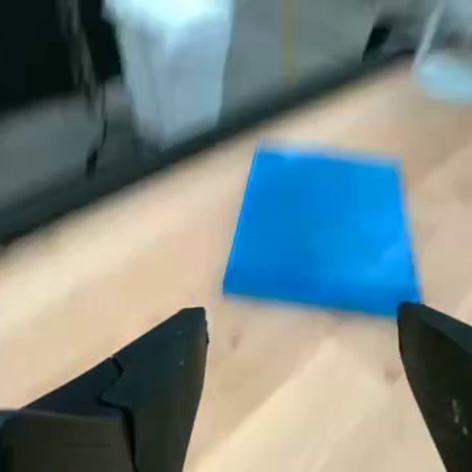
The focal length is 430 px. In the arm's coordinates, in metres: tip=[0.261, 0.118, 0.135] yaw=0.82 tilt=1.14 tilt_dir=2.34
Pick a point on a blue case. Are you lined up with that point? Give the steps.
Blue case: at (323, 240)
Where the gripper would land if lowered vertically: below the image
Offset right in the image ~ 0.051 m
Offset up in the image ~ 0.167 m
Image right, in the arm's axes = (cos(yaw), sin(yaw)) = (cos(0.82), sin(0.82)) = (0.682, 0.731)
Image up, in the arm's axes = (-sin(yaw), cos(yaw)) = (-0.731, 0.682)
Move = offset right * image right + offset up * image up = 0.051 * (0.682, 0.731) + 0.167 * (-0.731, 0.682) = (-0.087, 0.151) m
Target = tip + move = (0.261, 0.118) + (-0.087, 0.151) = (0.174, 0.269) m
Distance to move = sqrt((-0.087)**2 + 0.151**2) = 0.174 m
Lined up (within 0.02 m)? 0.174 >= 0.02, so no
